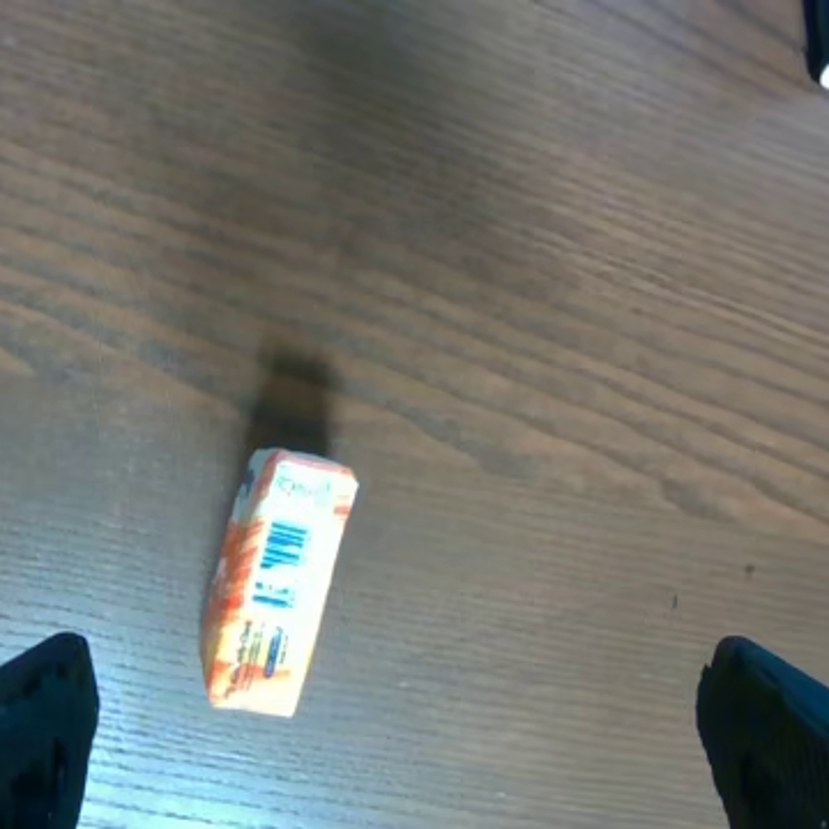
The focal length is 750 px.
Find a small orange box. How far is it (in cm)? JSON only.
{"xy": [298, 493], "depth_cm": 21.7}
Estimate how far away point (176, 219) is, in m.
0.263
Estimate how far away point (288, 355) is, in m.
0.271
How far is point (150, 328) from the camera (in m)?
0.259
